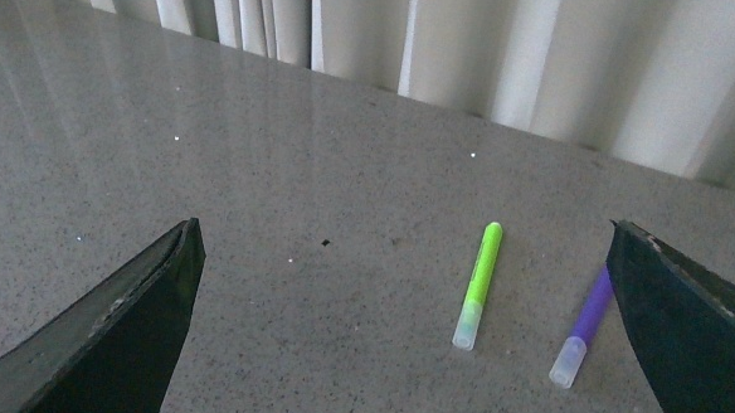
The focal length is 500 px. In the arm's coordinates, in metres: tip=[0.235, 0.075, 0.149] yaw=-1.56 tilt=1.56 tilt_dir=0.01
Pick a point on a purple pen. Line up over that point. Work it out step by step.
Purple pen: at (570, 359)
Where the gripper would land: below the picture
Gap right in the picture ~ 0.162 m
Gap up in the picture ~ 0.152 m
Picture right, in the arm's axes = (cos(yaw), sin(yaw)) = (cos(-1.56), sin(-1.56)) = (0.011, -1.000)
Picture up, in the arm's axes = (-sin(yaw), cos(yaw)) = (1.000, 0.011)
Move = gap right * picture right + gap up * picture up = 0.162 * (0.011, -1.000) + 0.152 * (1.000, 0.011) = (0.154, -0.160) m
New position = tip + move = (0.235, 0.075) + (0.154, -0.160) = (0.389, -0.085) m
Length of the move = sqrt(0.154**2 + (-0.160)**2) = 0.222 m
Lined up before moving (within 0.02 m)? 0.222 >= 0.02, so no
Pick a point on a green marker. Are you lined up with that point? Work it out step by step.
Green marker: at (488, 249)
Where the gripper would land: below the picture
Gap right in the picture ~ 0.121 m
Gap up in the picture ~ 0.252 m
Picture right, in the arm's axes = (cos(yaw), sin(yaw)) = (cos(-1.56), sin(-1.56)) = (0.011, -1.000)
Picture up, in the arm's axes = (-sin(yaw), cos(yaw)) = (1.000, 0.011)
Move = gap right * picture right + gap up * picture up = 0.121 * (0.011, -1.000) + 0.252 * (1.000, 0.011) = (0.253, -0.118) m
New position = tip + move = (0.235, 0.075) + (0.253, -0.118) = (0.488, -0.043) m
Length of the move = sqrt(0.253**2 + (-0.118)**2) = 0.279 m
Lined up (within 0.02 m)? 0.279 >= 0.02, so no
